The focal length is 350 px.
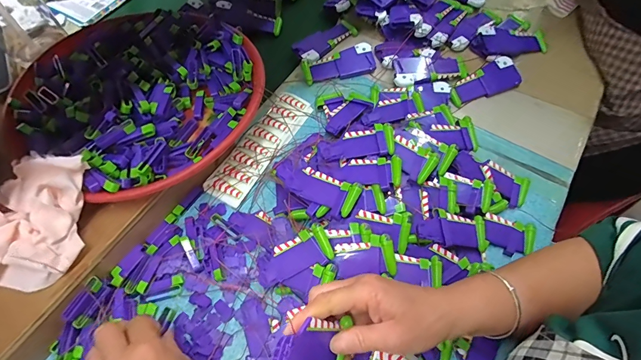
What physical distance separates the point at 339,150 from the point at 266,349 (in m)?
0.246

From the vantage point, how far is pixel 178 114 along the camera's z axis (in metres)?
0.455

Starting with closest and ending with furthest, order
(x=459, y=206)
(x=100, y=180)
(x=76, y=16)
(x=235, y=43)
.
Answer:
(x=100, y=180)
(x=459, y=206)
(x=235, y=43)
(x=76, y=16)

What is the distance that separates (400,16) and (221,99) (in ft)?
1.160

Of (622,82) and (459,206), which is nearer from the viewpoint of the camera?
(459,206)

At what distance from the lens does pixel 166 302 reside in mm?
407

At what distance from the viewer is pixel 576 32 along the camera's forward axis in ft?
2.013

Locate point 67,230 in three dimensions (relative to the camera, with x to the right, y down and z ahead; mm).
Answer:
(-258, 51, 358)

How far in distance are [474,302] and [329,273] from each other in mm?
146

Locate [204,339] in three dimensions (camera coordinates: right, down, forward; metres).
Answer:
(-0.127, 0.175, 0.387)

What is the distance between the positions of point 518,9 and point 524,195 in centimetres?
39.7

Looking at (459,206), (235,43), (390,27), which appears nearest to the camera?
(459,206)

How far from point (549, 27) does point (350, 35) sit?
35.2cm

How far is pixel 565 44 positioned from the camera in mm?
605

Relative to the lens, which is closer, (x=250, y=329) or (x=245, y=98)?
(x=250, y=329)

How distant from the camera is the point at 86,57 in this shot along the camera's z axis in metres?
0.461

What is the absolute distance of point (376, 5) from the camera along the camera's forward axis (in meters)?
0.592

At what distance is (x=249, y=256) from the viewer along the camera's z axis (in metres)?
0.431

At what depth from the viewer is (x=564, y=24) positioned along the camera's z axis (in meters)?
0.629

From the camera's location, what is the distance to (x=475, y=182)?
44.4 cm

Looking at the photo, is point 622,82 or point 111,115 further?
point 622,82

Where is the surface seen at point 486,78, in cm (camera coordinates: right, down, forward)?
(26.3, -16.2, 56.0)

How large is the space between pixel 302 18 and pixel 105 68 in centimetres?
35.0
